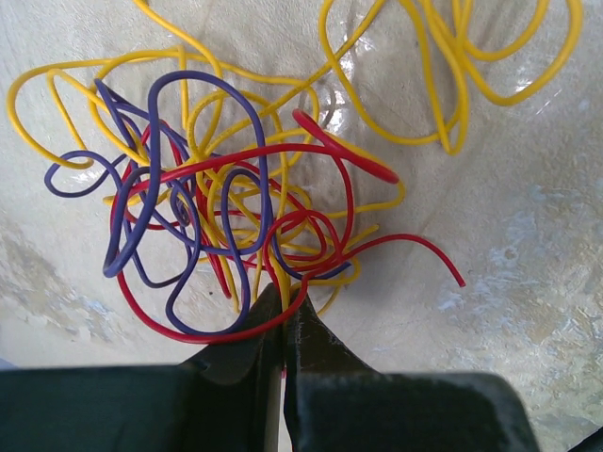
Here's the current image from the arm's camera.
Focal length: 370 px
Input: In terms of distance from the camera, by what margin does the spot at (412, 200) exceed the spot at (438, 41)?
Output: 1.1 in.
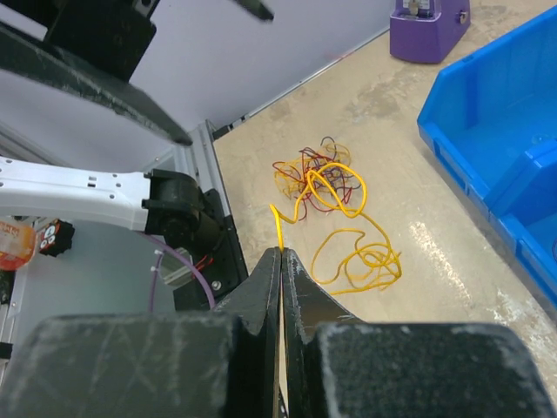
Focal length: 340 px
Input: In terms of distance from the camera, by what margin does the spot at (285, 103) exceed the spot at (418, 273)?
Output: 9.9 in.
